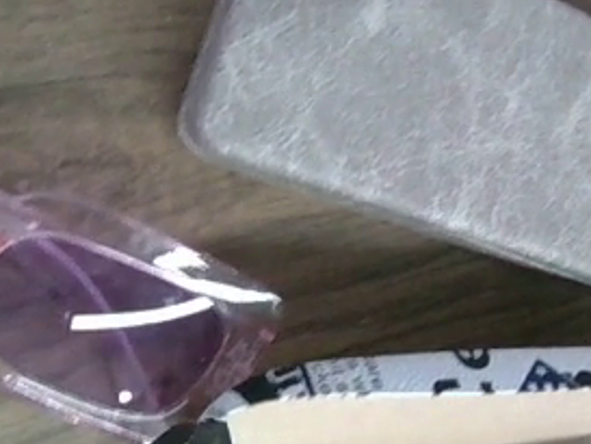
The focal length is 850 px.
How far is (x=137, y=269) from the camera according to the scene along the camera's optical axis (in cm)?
19.7

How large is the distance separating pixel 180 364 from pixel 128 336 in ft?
0.04

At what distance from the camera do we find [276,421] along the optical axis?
0.19 meters

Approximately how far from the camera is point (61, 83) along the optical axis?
0.695 ft

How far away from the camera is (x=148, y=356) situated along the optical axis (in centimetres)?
20.6

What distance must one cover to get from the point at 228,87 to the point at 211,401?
7.3 cm

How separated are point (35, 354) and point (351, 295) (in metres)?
0.08

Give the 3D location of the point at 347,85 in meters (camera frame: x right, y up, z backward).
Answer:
(0.012, 0.031, -0.193)

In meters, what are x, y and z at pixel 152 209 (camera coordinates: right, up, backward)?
(-0.034, 0.004, -0.219)

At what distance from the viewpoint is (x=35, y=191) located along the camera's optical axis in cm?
21.2

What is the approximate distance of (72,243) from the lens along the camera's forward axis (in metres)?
0.19

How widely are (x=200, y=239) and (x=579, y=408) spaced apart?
0.10 meters

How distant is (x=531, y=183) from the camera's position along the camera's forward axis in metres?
0.21

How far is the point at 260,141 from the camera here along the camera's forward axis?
0.620 feet

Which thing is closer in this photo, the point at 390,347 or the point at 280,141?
the point at 280,141

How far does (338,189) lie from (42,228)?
0.210 feet

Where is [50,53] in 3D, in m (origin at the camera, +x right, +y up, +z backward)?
(-0.057, 0.040, -0.211)

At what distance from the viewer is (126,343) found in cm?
20.7

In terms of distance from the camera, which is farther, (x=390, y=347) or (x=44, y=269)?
(x=390, y=347)

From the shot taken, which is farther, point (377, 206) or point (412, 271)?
point (412, 271)
